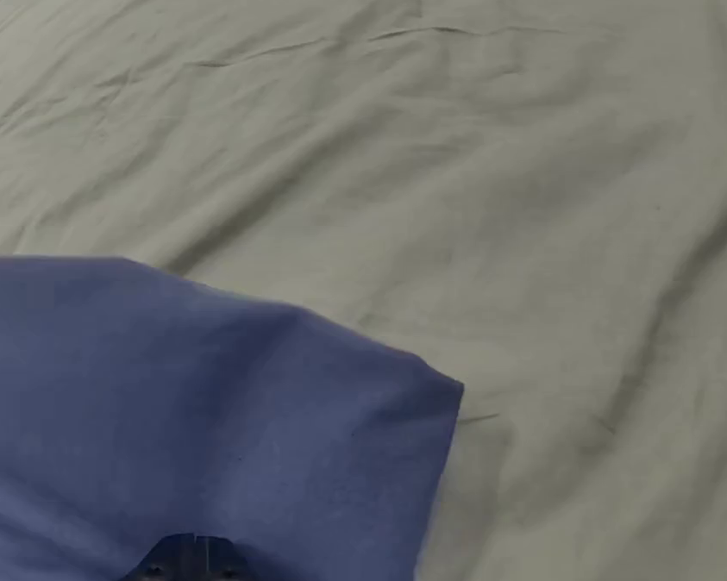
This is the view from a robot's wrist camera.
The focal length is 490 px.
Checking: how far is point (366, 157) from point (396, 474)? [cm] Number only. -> 12.8
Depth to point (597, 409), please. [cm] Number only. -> 12.7
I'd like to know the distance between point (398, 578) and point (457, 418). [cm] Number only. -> 4.4
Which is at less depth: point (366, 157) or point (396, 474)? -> point (396, 474)
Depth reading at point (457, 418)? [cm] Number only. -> 12.9
